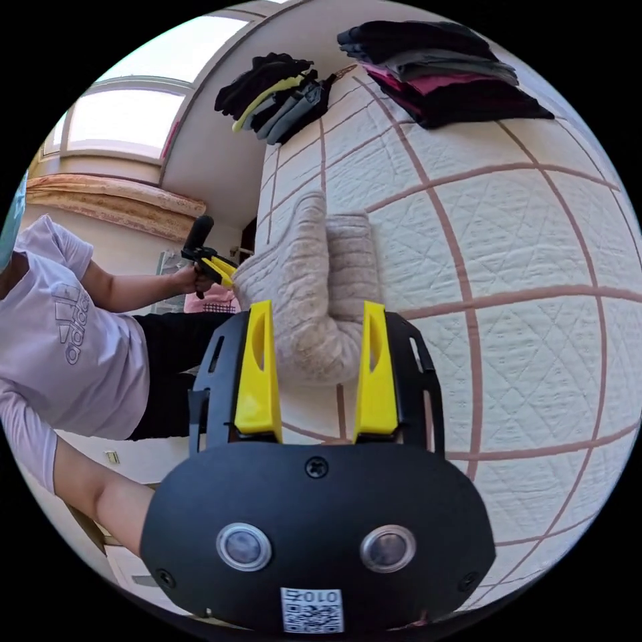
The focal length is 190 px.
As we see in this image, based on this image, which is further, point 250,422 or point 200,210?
point 200,210

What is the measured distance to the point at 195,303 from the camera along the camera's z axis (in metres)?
0.825

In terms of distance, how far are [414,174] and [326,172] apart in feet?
0.567

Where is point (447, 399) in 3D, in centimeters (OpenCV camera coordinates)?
(12.2, 6.9, 14.9)

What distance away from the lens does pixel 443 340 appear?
157 mm

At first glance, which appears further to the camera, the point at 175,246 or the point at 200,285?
the point at 175,246

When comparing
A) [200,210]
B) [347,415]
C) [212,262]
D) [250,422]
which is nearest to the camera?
[250,422]

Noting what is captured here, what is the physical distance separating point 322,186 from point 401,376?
0.335 m

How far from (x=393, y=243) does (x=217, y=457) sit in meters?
0.233

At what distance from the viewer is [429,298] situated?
16.8 cm

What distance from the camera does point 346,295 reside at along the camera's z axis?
0.197 m

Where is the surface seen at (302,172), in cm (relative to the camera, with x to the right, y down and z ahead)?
(-3.9, -32.6, 31.5)

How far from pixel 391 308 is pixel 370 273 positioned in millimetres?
45

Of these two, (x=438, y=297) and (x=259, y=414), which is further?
(x=438, y=297)

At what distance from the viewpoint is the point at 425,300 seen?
171 millimetres

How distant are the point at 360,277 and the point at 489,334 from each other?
0.141m

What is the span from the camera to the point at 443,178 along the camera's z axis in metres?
0.147

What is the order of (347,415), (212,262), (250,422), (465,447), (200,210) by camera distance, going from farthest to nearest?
(200,210)
(212,262)
(347,415)
(465,447)
(250,422)

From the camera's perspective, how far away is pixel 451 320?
152 mm

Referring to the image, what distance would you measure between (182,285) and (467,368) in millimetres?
544

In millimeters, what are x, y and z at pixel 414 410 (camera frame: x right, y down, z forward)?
(36, 32, 64)

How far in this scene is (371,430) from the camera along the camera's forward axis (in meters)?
0.060

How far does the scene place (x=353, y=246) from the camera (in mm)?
200
